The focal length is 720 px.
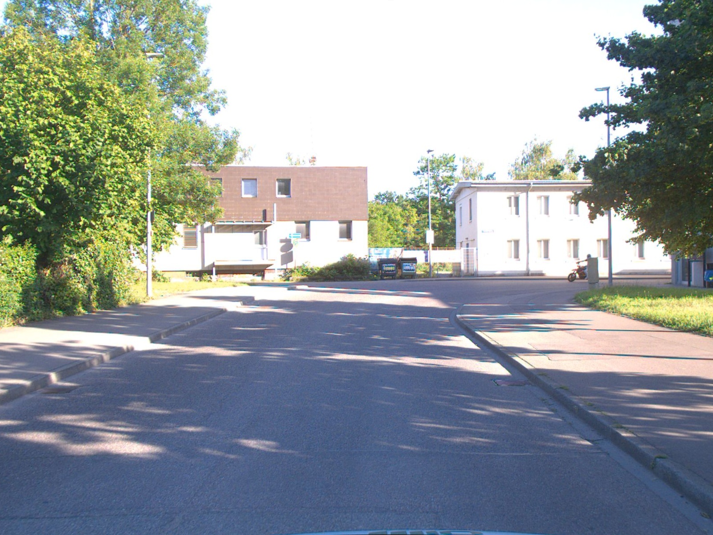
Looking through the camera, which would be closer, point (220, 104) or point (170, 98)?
point (170, 98)

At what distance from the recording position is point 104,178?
18056 millimetres

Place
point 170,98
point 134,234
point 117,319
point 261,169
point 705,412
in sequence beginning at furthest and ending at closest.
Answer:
point 261,169, point 170,98, point 134,234, point 117,319, point 705,412

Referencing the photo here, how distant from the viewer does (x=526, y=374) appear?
9.75 m

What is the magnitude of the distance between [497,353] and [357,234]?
39.0 m

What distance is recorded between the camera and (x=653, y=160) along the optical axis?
40.3ft

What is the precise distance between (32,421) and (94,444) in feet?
5.12

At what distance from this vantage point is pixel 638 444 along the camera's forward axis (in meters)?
5.82

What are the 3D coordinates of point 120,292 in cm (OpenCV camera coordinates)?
(-757, 75, 2349)

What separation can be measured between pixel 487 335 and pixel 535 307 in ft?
21.0

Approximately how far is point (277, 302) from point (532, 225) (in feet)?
103

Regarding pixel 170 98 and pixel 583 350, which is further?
pixel 170 98

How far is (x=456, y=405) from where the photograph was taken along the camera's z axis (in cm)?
777

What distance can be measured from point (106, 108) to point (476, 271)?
3624 centimetres

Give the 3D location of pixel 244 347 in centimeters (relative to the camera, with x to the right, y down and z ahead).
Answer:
(-199, 135, 1288)

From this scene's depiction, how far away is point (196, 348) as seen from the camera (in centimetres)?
1296

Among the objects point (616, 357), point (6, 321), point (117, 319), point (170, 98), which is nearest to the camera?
point (616, 357)

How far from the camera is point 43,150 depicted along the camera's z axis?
18.1 m

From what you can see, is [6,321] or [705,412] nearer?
[705,412]

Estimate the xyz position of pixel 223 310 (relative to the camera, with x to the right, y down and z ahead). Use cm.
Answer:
(-390, 121, 2129)

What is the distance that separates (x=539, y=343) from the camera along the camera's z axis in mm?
12092

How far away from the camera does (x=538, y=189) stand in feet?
170

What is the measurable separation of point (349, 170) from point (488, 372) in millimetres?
41402
